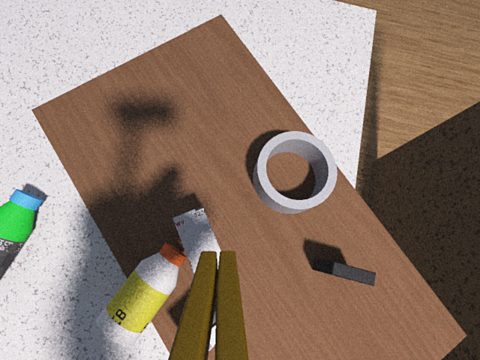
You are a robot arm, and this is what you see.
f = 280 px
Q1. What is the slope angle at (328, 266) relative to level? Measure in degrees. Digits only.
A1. 90

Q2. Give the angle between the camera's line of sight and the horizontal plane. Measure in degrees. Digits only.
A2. 76

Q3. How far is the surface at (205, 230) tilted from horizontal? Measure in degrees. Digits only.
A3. 0

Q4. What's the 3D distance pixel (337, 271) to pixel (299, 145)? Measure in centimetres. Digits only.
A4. 15.8

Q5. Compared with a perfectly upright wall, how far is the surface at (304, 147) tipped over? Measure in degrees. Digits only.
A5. 0

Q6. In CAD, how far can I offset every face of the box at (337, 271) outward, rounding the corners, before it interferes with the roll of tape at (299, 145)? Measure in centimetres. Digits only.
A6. 6.1

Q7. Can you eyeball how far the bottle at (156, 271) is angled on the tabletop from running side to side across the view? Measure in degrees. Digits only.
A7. 55

